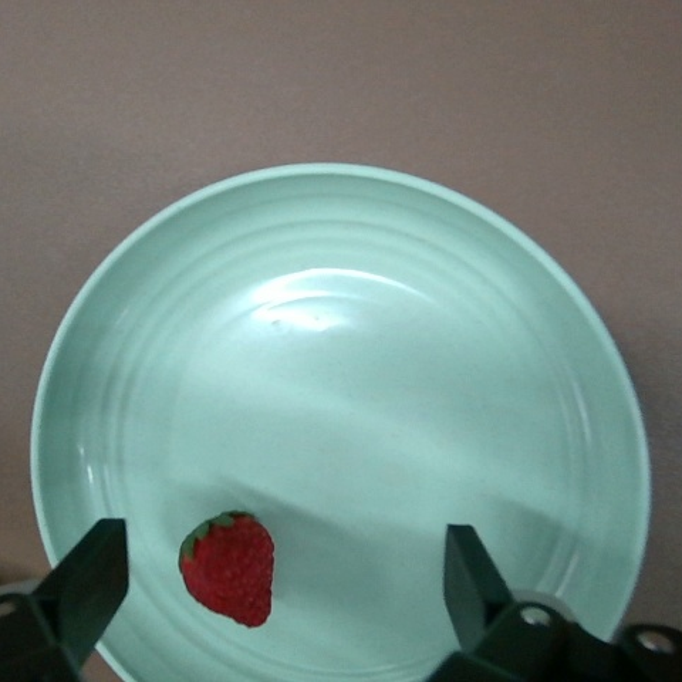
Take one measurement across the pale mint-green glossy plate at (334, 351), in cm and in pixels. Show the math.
Actual span ≈ 19.2 cm
Edges: (34, 423), (641, 423)
Span in pixels = 641 - 34 = 607 px
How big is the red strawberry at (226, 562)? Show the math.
Actual span ≈ 3.3 cm
Edges: (223, 614), (229, 512)
Span in pixels = √((229 - 223)² + (614 - 512)²) = 102 px
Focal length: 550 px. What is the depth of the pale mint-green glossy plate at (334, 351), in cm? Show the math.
Depth = focal length × actual span / span in pixels = 550 × 19.2 / 607 = 17.4 cm
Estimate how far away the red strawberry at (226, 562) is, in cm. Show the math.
Depth = focal length × actual span / span in pixels = 550 × 3.3 / 102 = 17.8 cm
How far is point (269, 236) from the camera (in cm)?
18.8
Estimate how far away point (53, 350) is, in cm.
18.7
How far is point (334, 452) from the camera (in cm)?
19.5
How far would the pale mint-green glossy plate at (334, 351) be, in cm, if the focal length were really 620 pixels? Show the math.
Depth = focal length × actual span / span in pixels = 620 × 19.2 / 607 = 19.6 cm
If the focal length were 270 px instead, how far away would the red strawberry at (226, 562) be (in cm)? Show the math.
Depth = focal length × actual span / span in pixels = 270 × 3.3 / 102 = 8.7 cm
